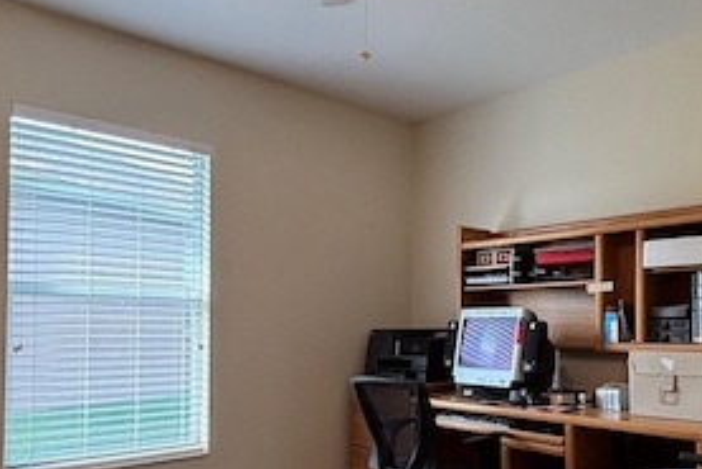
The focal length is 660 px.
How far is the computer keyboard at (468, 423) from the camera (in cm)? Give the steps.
Opposite edges: (434, 418), (511, 429)
True size ~ 38.7 cm
Size in the image = sqrt((511 - 434)**2 + (429 - 418)**2) = 78 px
Distance from the camera = focal length * true size / size in the image = 660 * 38.7 / 78 = 327.5 cm
